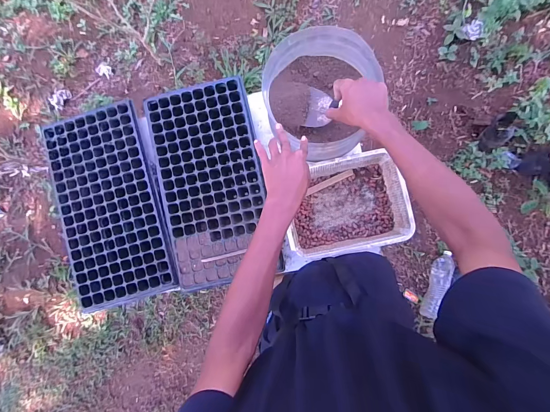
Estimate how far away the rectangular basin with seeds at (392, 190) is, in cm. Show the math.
Opposite edges: (287, 235), (412, 210)
Actual size ~ 31.7 cm
Apparent size = sqrt((412 - 287)**2 + (235 - 210)**2) = 127 px
Focal length ~ 290 px
Distance = focal length * actual size / apparent size = 290 * 31.7 / 127 = 72.4 cm
